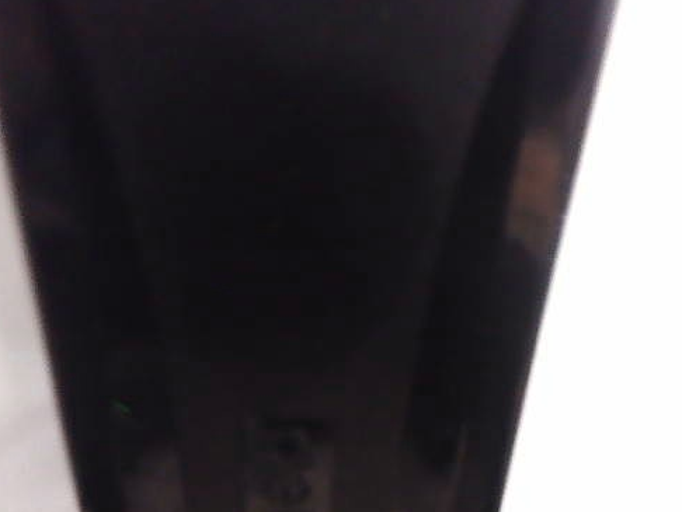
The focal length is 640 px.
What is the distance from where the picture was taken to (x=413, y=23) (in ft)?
0.201

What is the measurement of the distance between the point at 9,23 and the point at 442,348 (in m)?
0.054

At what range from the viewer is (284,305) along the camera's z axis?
6.9 centimetres

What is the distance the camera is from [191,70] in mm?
62

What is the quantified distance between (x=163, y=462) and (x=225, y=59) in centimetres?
4.7

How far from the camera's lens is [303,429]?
2.93 inches

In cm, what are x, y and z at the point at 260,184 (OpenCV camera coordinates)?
(-0.8, -0.7, 6.5)

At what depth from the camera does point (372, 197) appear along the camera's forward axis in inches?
2.57

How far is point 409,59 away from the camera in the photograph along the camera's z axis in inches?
2.44

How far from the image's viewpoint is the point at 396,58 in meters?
0.062

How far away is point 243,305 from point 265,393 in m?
0.011

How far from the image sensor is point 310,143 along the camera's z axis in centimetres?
6.3

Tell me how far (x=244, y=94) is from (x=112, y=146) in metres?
0.014

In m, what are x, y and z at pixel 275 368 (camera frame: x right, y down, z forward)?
(-0.007, 0.013, 0.072)

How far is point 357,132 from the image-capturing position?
6.3 centimetres

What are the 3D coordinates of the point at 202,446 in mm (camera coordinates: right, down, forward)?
(-16, 23, 75)
